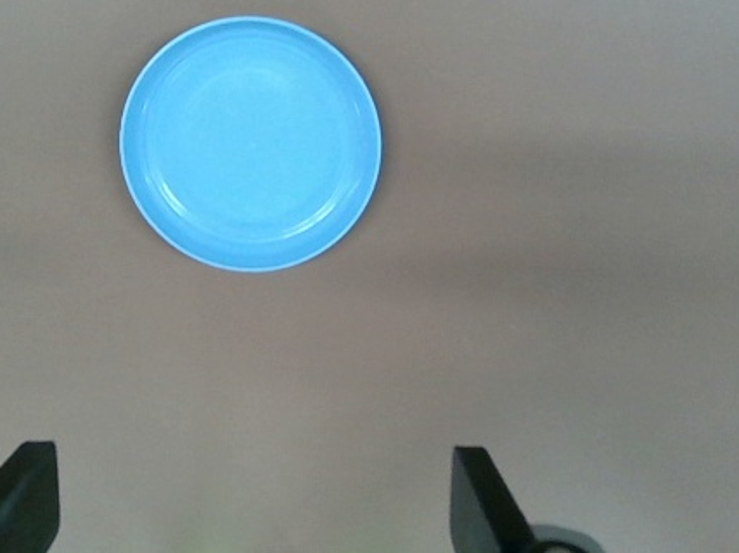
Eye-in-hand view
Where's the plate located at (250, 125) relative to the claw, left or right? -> left
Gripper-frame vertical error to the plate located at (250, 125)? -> up by 8.7 cm
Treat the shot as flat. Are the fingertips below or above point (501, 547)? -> above
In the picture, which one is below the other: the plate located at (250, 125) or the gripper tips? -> the gripper tips
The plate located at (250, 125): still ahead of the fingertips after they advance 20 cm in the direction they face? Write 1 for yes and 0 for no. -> 1
